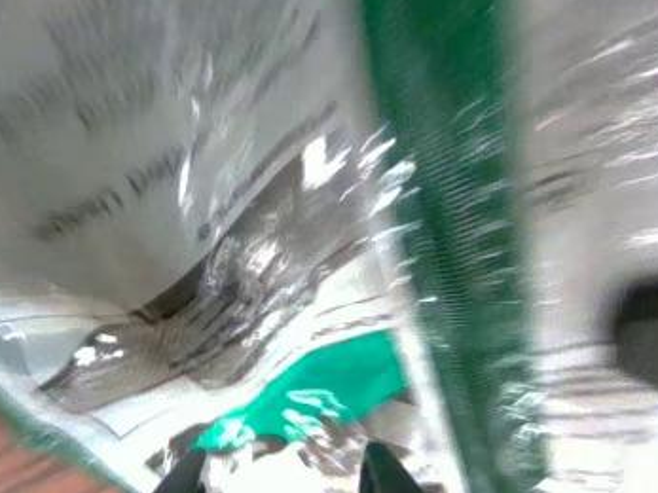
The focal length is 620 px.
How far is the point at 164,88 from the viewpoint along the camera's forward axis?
83 millimetres

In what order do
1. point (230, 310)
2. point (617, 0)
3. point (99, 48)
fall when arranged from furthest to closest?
point (617, 0) > point (230, 310) > point (99, 48)

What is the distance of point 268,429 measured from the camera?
0.121 meters

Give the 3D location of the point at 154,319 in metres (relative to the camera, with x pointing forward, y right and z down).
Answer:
(0.099, -0.029, 0.012)

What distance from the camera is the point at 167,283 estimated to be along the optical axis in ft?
0.319

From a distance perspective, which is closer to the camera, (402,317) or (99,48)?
(99,48)

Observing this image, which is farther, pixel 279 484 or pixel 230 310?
pixel 279 484

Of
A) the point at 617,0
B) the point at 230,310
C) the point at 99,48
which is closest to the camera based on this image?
the point at 99,48

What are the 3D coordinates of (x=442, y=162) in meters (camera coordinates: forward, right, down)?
(0.119, 0.021, -0.016)

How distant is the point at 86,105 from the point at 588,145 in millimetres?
109

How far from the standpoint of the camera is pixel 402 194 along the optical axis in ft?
0.382

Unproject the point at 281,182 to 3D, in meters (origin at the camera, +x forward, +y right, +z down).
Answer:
(0.100, -0.008, -0.010)

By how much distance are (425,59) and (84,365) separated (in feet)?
0.248

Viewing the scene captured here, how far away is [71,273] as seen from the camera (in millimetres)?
88

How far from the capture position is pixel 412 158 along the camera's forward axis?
0.374 feet

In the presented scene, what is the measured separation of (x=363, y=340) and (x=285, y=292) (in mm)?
24

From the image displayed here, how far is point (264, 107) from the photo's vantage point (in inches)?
3.66

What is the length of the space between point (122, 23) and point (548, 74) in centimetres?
8.4

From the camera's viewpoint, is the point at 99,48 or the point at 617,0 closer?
the point at 99,48

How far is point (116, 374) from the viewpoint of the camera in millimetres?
99

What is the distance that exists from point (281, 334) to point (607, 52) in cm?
8.9

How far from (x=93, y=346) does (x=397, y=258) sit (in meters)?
0.059

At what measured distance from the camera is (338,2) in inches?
3.59
